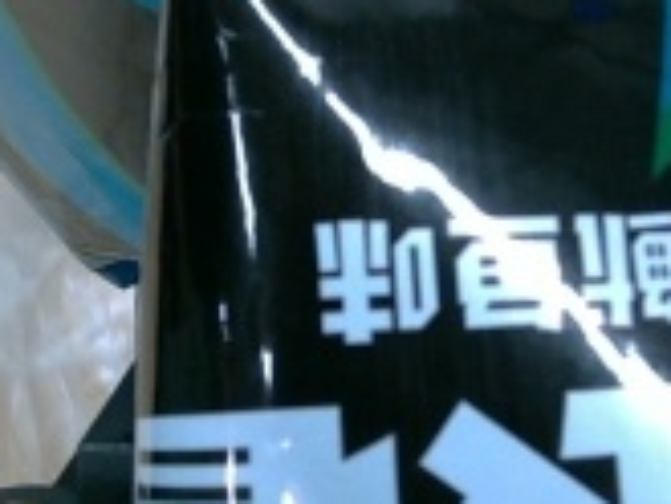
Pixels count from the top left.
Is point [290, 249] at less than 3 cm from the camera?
no

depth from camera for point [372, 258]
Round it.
Roughly 6 cm.

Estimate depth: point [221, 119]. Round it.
6 cm.

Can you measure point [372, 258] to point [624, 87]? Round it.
I get 2 cm.

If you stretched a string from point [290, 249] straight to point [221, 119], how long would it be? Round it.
About 1 cm, straight-line.

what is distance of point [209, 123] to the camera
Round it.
Point [209, 123] sits about 6 cm away.

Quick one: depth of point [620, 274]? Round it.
The camera is 6 cm from point [620, 274].

